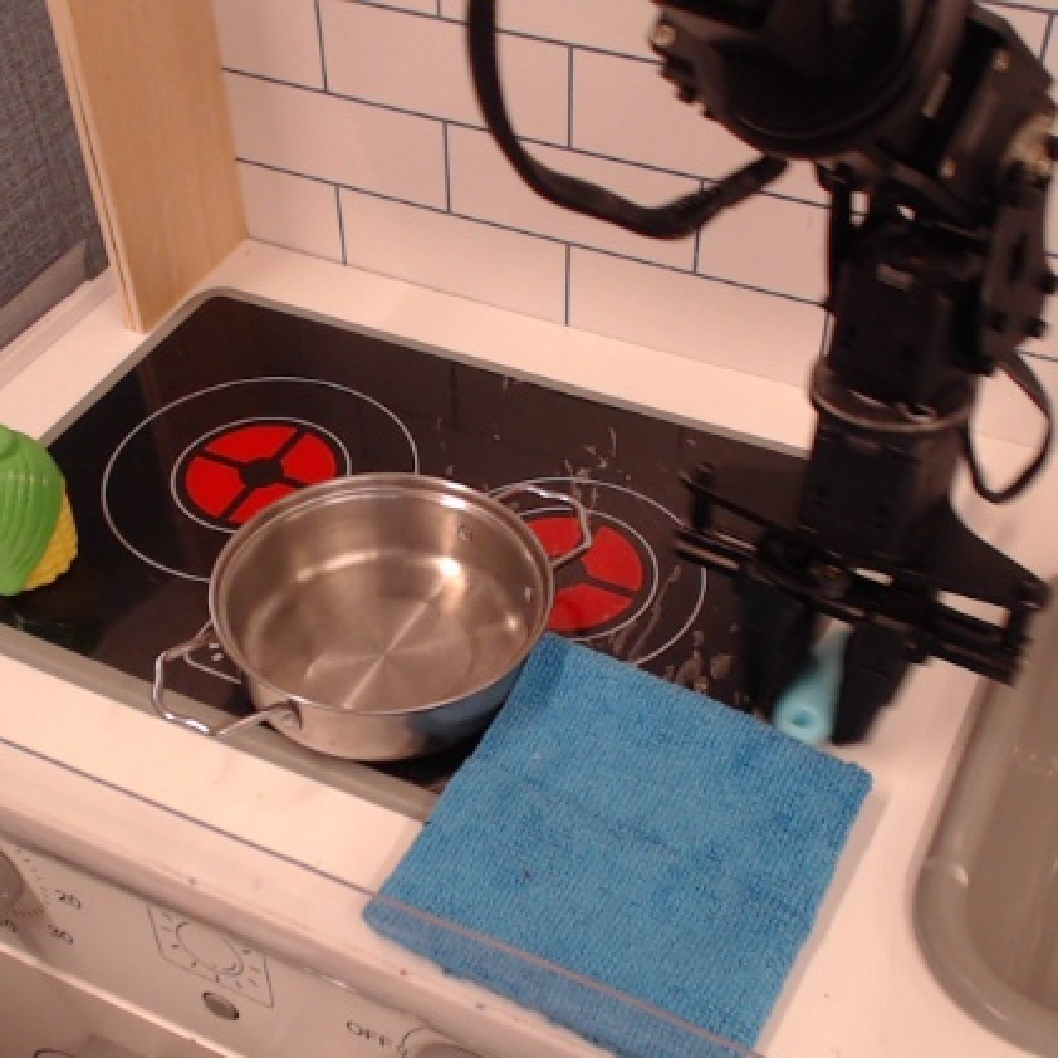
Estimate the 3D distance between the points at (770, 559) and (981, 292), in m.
0.10
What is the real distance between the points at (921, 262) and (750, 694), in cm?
13.9
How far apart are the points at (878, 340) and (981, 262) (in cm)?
2.9
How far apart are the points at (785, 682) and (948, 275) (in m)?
0.14
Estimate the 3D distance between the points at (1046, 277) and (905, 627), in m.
0.09
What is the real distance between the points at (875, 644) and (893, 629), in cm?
0.7
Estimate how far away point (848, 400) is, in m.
0.37
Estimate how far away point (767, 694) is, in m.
0.44
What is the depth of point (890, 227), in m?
0.37
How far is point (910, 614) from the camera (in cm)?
40.4
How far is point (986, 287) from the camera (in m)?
0.34
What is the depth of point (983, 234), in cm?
37.1
